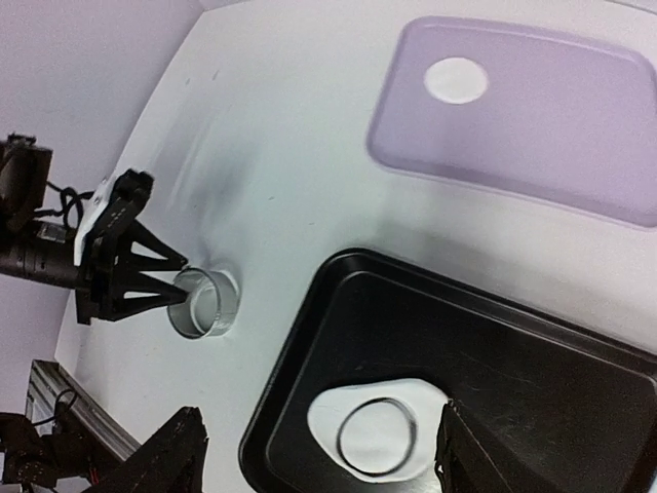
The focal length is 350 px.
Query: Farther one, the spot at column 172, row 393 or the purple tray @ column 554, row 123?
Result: The spot at column 172, row 393
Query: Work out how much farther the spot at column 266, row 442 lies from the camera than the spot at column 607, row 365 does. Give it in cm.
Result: 8.4 cm
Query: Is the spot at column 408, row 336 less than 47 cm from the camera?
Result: Yep
